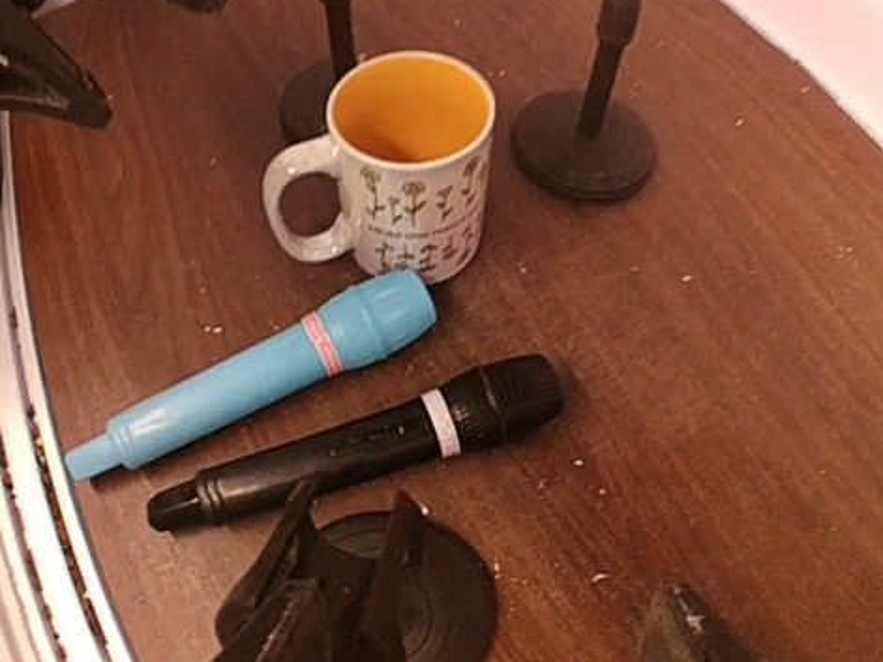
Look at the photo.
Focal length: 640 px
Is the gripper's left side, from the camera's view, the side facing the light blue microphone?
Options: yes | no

yes

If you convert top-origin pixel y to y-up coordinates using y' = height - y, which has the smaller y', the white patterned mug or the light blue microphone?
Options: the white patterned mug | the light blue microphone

the light blue microphone

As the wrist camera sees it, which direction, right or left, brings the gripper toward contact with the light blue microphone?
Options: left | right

left

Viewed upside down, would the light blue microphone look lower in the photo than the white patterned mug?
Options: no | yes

no

